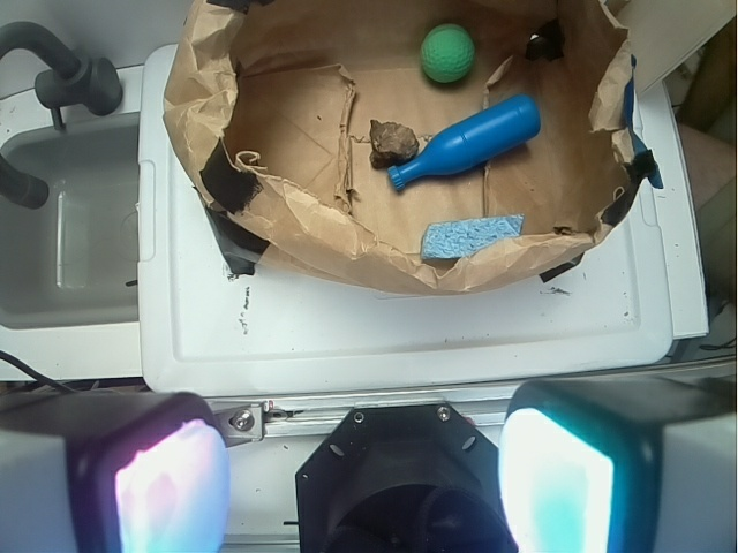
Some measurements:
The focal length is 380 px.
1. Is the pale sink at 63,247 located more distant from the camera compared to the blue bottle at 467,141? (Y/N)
Y
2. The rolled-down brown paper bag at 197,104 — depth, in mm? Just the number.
204
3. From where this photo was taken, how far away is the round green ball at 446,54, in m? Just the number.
0.266
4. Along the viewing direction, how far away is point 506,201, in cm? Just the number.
28.2
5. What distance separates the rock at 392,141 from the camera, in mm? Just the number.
265
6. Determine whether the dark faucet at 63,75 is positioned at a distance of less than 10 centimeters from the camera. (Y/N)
N
